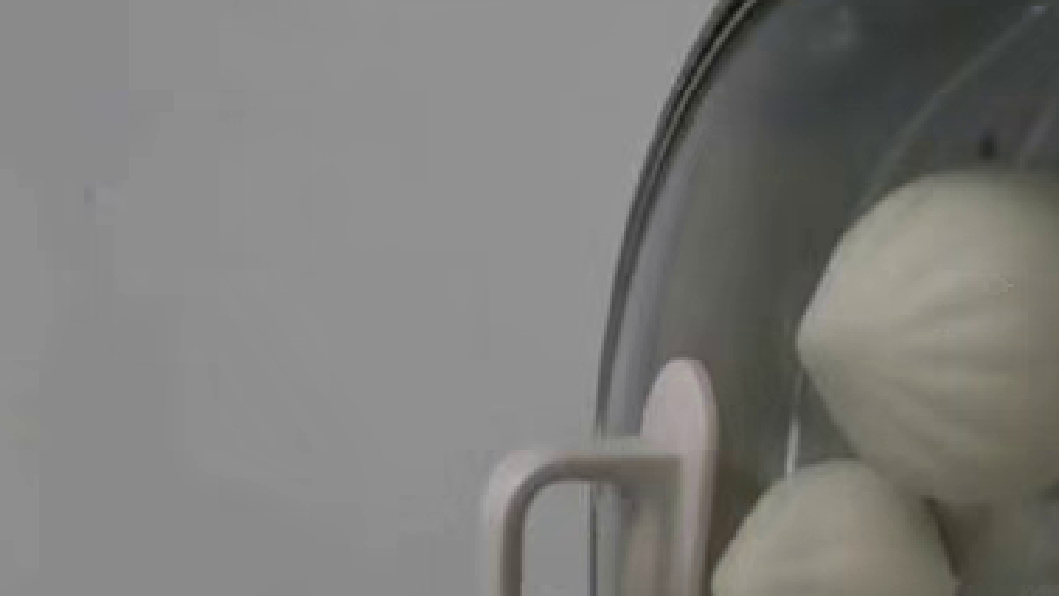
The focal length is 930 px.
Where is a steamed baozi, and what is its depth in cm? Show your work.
Pixel: (970, 319)
Edge pixels: (901, 482), (1052, 180)
Size in the image = sqrt((1052 - 901)^2 + (482 - 180)^2) = 338 px
Real size: about 7.4 cm
Depth = focal length * real size / size in the image = 930 * 7.4 / 338 = 20.4 cm
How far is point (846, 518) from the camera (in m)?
0.251
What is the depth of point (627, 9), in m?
0.505
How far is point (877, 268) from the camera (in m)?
0.206
